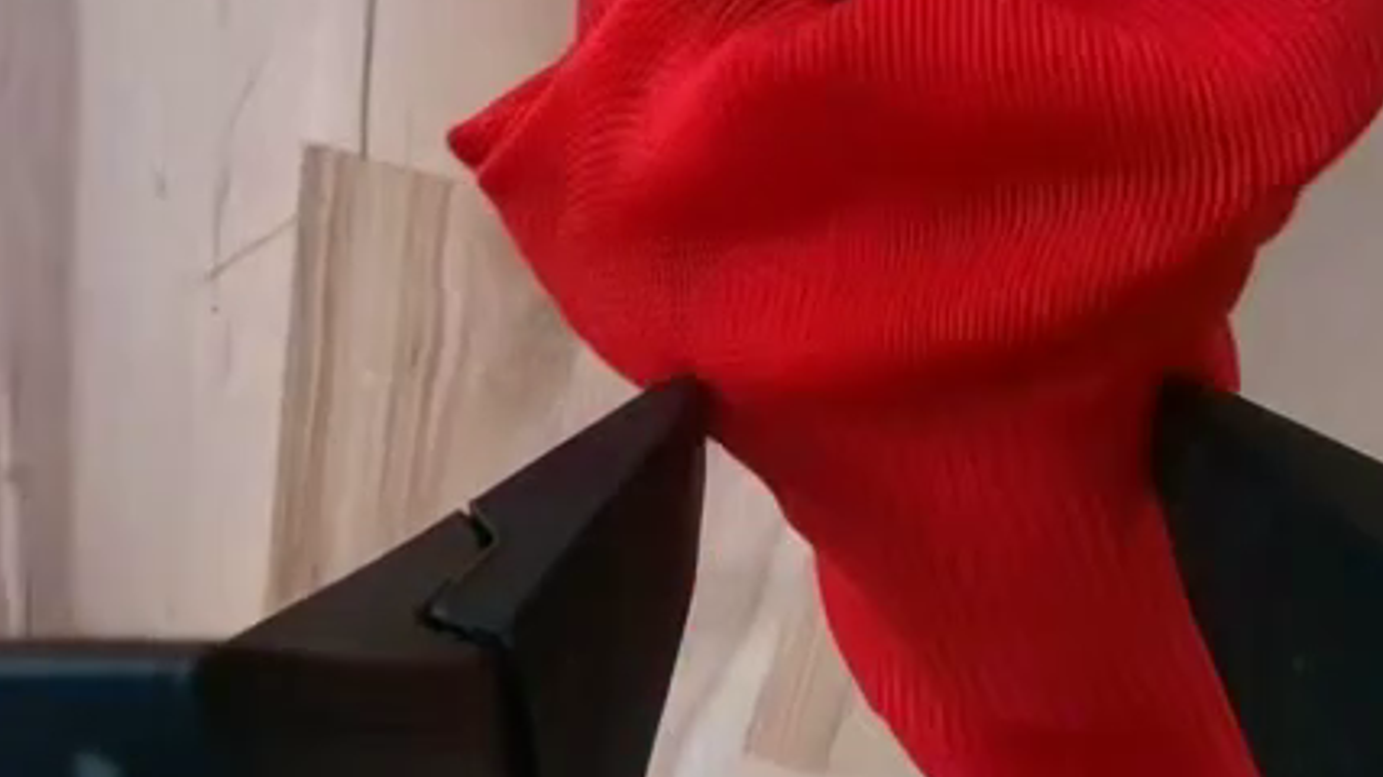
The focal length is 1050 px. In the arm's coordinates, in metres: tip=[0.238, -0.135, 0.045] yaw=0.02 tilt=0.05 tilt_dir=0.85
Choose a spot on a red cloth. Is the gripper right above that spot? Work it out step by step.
Red cloth: at (973, 153)
Where the gripper would land: (929, 442)
Error right in the image ≈ 0.002 m
Error up in the image ≈ 0.033 m
Image right, in the arm's axes = (cos(yaw), sin(yaw)) = (cos(0.02), sin(0.02)) = (1.000, 0.020)
Image up, in the arm's axes = (-sin(yaw), cos(yaw)) = (-0.020, 1.000)
Move = error right × image right + error up × image up = 0.002 × (1.000, 0.020) + 0.033 × (-0.020, 1.000) = (0.001, 0.033) m
Target = tip + move = (0.238, -0.135) + (0.001, 0.033) = (0.239, -0.102) m
Length of the move = √(0.001² + 0.033²) = 0.033 m
Lined up (within 0.02 m)? 0.033 ≥ 0.02, so no
